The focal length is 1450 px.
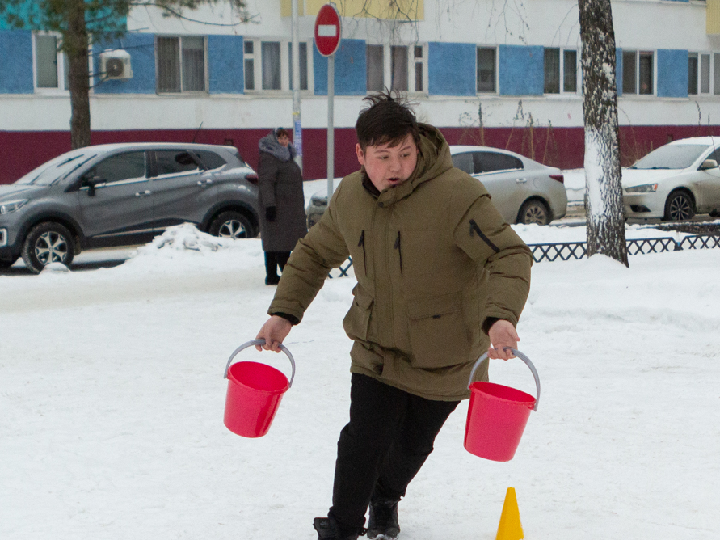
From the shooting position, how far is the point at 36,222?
1739cm

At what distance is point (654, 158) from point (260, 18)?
12267mm

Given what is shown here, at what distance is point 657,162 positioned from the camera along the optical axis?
25223 millimetres

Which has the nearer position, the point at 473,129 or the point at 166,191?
the point at 166,191

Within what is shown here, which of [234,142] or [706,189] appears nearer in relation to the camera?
[706,189]

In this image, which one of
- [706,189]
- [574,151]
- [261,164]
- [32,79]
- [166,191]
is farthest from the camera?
[574,151]

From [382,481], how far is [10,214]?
1259cm

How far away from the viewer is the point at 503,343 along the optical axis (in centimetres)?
444

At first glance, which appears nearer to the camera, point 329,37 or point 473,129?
point 329,37

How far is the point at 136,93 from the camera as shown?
32853 millimetres

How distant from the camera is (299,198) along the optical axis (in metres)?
15.0

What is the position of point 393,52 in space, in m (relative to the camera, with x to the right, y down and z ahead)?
(0.85, -5.38, 36.23)

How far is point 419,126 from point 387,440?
3.61 ft

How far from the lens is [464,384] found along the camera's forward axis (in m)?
5.00

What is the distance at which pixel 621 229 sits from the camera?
48.4ft

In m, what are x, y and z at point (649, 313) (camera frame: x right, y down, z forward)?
(2.32, 0.34, 11.50)

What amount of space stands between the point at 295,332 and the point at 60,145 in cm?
2115

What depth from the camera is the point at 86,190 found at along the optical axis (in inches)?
701

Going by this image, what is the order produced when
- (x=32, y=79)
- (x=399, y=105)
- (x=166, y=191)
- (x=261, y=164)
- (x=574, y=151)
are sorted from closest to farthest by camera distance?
(x=399, y=105) → (x=261, y=164) → (x=166, y=191) → (x=32, y=79) → (x=574, y=151)

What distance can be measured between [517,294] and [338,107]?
31.0 meters

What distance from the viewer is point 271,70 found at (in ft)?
115

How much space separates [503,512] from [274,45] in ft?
99.1

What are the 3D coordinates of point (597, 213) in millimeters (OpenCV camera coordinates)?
(2451, -581, 14880)
